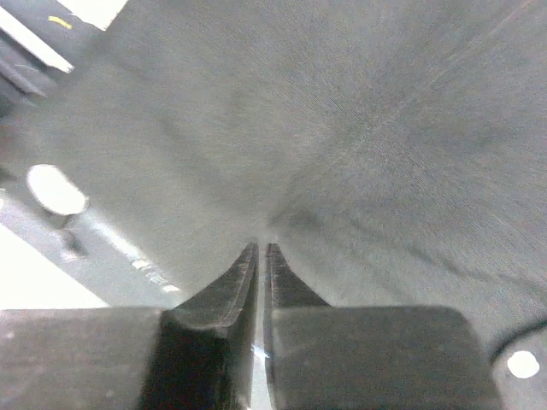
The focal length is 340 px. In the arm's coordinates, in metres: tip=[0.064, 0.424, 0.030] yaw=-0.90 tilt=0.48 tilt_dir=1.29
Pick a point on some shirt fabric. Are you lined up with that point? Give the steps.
Shirt fabric: pixel (385, 129)
Going straight down, the gripper lands at: (271, 235)
Offset right in the picture ≈ 0.045 m
Offset up in the picture ≈ 0.055 m
Picture right, in the arm's axes = (cos(yaw), sin(yaw)) = (cos(-0.90), sin(-0.90)) = (0.622, -0.783)
Picture up, in the arm's axes = (-sin(yaw), cos(yaw)) = (0.783, 0.622)
Move = offset right × picture right + offset up × picture up = 0.045 × (0.622, -0.783) + 0.055 × (0.783, 0.622) = (0.071, -0.001) m
Target = tip + move = (0.064, 0.424) + (0.071, -0.001) = (0.135, 0.423) m
Length of the move = √(0.071² + (-0.001)²) = 0.071 m
Lined up (within 0.02 m)? 0.071 ≥ 0.02, so no
